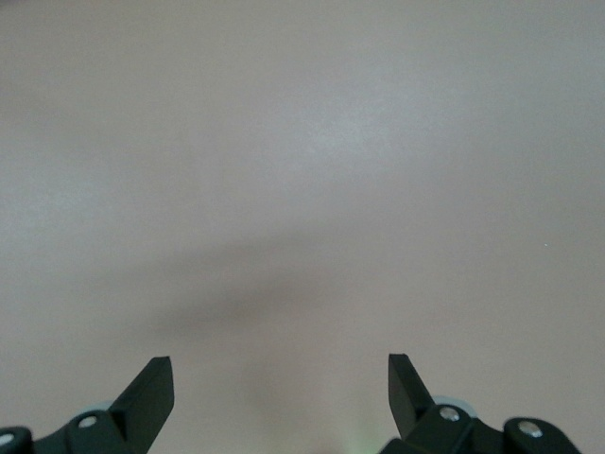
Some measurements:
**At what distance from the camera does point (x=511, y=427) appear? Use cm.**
It's roughly 9.6 centimetres from the lens.

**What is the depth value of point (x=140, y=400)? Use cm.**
12.0 centimetres or so.

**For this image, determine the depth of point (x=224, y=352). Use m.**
Roughly 0.668 metres.

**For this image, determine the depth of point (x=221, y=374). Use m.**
I'd say 0.673 metres.

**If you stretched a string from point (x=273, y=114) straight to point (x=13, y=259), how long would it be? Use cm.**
They're about 53.1 centimetres apart.

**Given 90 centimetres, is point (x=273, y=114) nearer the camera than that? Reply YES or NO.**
YES

